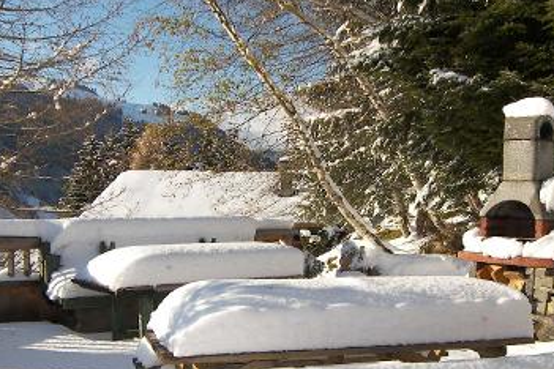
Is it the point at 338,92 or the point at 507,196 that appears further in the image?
the point at 338,92

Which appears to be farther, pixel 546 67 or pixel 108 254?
pixel 546 67

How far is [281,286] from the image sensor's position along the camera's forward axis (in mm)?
3988

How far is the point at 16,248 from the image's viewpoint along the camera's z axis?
24.5 ft

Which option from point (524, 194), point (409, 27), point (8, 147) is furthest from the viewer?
point (8, 147)

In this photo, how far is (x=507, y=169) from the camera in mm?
6470

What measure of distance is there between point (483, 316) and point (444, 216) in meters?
7.16

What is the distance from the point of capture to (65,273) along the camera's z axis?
23.8 feet

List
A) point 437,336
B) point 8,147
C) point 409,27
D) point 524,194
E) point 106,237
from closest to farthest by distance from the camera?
point 437,336 → point 524,194 → point 106,237 → point 409,27 → point 8,147

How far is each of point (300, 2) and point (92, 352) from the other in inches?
276

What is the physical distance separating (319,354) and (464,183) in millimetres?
6689

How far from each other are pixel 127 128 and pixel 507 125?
30.8 meters

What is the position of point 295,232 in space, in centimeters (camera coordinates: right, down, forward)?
(27, 68, 917)

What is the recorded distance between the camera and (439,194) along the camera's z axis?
10.2 m

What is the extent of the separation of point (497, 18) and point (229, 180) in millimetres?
5303

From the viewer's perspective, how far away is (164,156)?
11.5m

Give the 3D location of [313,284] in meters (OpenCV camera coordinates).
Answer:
(0.23, 0.62, 4.03)

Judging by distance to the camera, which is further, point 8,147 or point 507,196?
point 8,147

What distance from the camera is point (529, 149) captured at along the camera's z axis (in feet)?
20.5

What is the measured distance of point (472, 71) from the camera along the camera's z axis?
915 centimetres

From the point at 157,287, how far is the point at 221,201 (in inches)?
227

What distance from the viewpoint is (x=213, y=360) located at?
353 cm

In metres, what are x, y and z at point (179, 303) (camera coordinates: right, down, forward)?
(-0.58, 0.71, 3.88)
